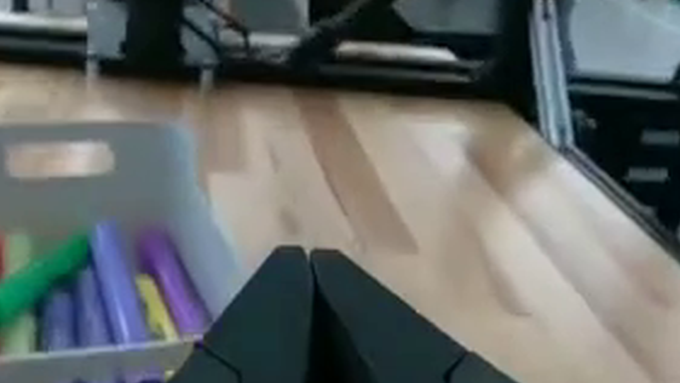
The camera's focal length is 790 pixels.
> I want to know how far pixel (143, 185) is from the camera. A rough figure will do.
Approximately 43 cm.
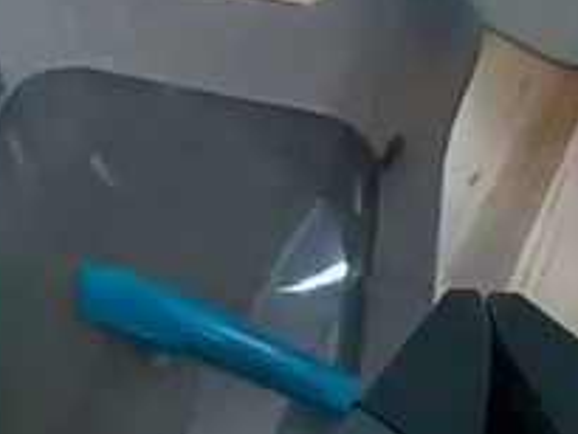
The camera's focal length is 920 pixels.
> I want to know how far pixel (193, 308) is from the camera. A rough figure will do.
Approximately 27 cm.
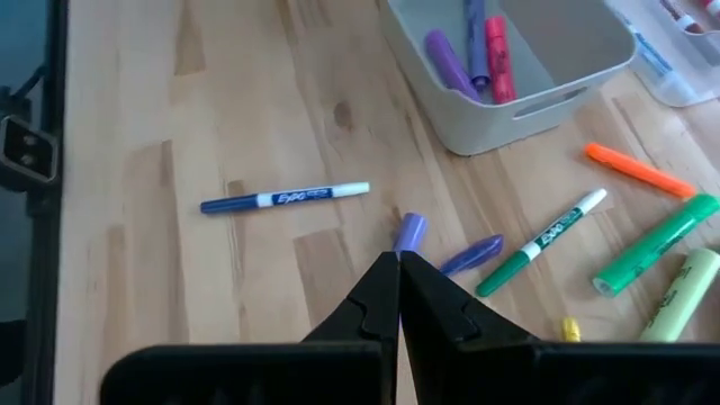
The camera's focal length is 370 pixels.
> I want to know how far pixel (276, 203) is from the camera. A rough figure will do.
Approximately 30 cm.
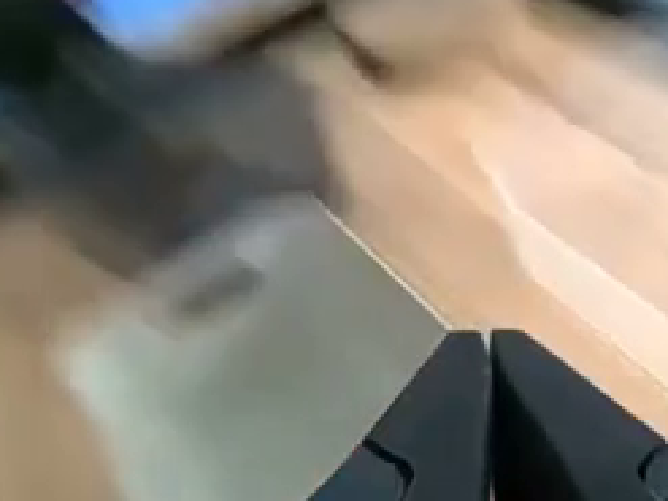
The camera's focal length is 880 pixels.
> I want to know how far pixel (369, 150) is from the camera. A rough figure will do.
Approximately 59 cm.
